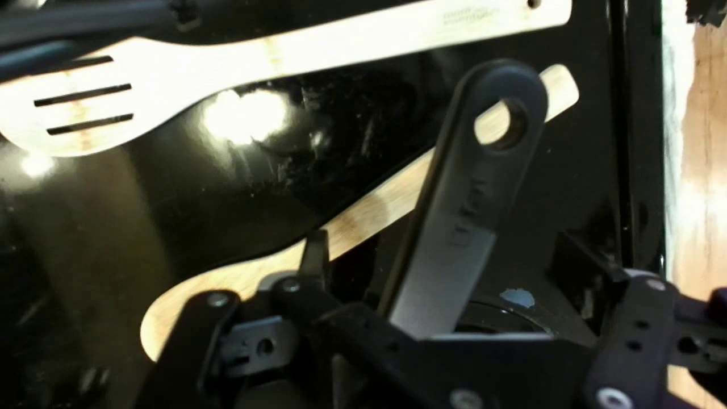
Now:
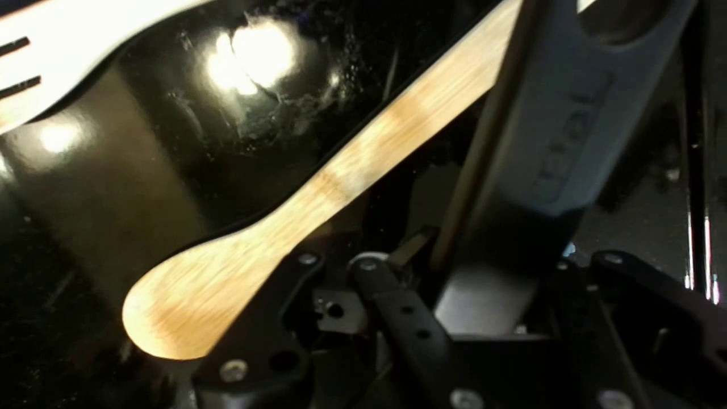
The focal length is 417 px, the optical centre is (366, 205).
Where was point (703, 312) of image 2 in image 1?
on the gripper
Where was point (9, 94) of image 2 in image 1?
[102, 123]
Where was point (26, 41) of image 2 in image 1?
[128, 86]
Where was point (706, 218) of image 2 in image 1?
hidden
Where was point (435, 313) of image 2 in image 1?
on the gripper
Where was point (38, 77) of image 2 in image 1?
[131, 114]
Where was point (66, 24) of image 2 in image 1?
[164, 78]
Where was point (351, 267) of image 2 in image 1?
on the gripper
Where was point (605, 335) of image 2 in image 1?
on the gripper
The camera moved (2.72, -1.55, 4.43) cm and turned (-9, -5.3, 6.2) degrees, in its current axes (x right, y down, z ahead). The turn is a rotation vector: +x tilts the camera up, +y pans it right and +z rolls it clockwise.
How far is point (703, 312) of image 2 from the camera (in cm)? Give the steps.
Match in image 1: it moves with the camera, so can't triangulate
Depth by eye: about 10.2 cm
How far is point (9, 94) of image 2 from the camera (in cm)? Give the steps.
Match in image 1: (102, 123)
Lens distortion: small
With the camera's turn undone = (102, 123) rotated by (9, 5.3, -6.2) degrees = (134, 86)
Parallax in x = 134 - 9 = 125 px
Pixels from centre = 134 - 366 = -232 px
Depth = (focal length * move right - pixels from centre * move ahead) / parallax = (417 * 2.72 - (-232) * 4.43) / 125 = (1134.24 - (-1027.76)) / 125 = 2162 / 125 = 17.3 cm
